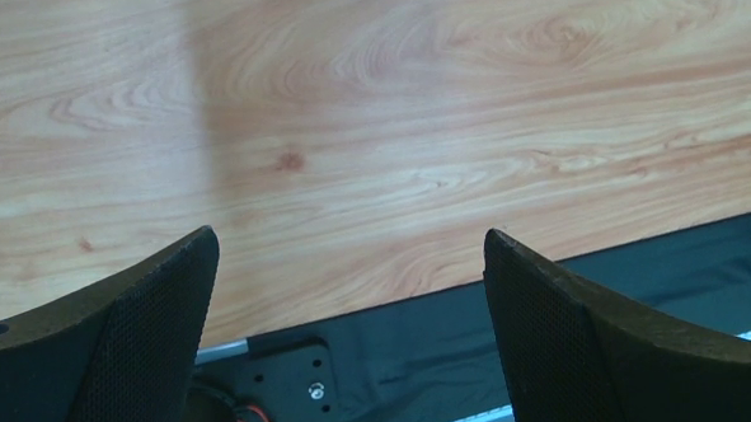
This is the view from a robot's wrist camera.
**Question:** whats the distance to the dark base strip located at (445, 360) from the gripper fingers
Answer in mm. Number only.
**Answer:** 261

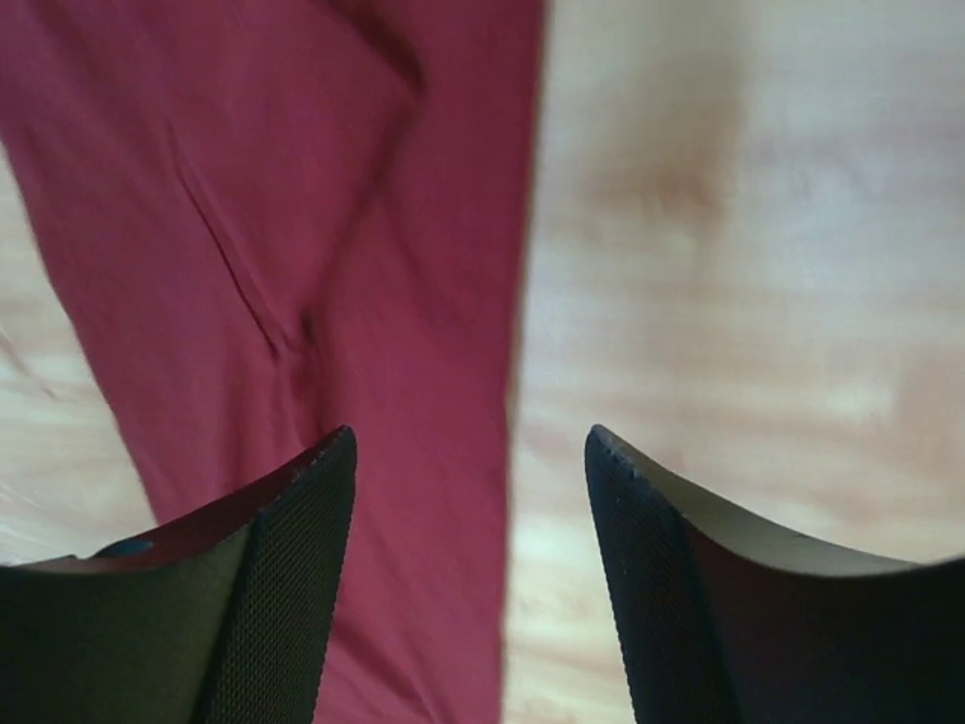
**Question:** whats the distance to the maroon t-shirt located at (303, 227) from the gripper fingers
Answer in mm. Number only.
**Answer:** 121

